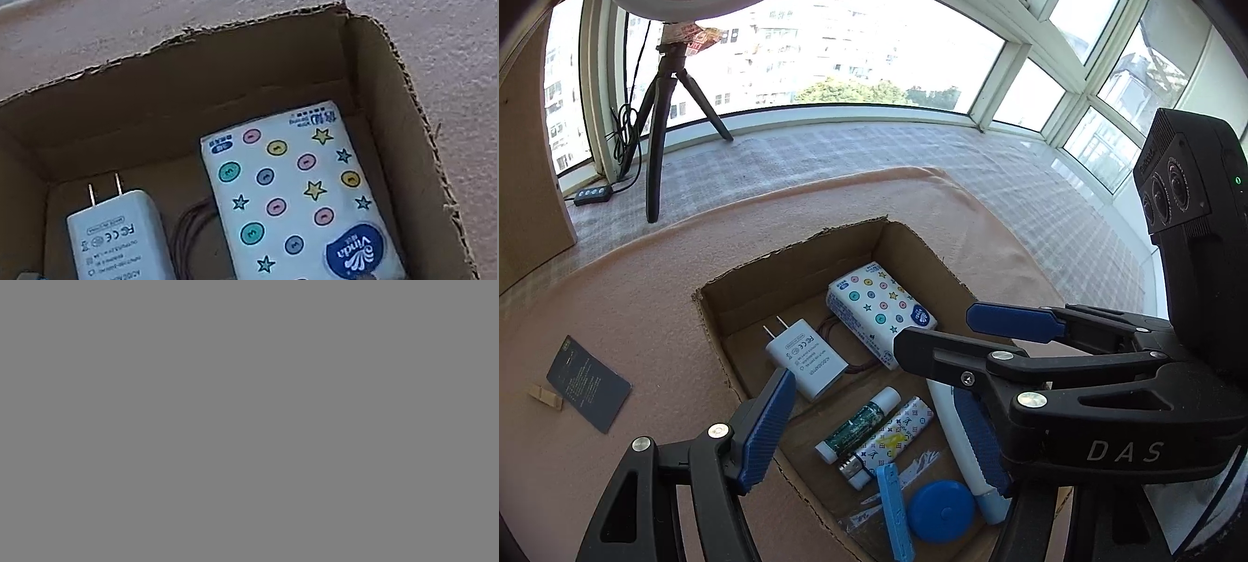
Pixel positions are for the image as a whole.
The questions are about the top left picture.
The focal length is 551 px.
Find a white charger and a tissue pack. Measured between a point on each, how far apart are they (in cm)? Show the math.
White charger: pixel (123, 258), depth ≈ 20.2 cm
Tissue pack: pixel (299, 214), depth ≈ 18.1 cm
Gap across the image ≈ 6.5 cm
Depth gap = 20.2 - 18.1 = 2.1 cm
Distance = sqrt(gap across the image^2 + depth gap^2) = sqrt(6.5^2 + 2.1^2) = 6.8 cm
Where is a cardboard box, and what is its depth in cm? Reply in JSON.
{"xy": [454, 239], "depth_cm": 13.7}
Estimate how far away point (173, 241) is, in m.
0.22
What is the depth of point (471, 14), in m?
0.24
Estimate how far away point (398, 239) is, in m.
0.20
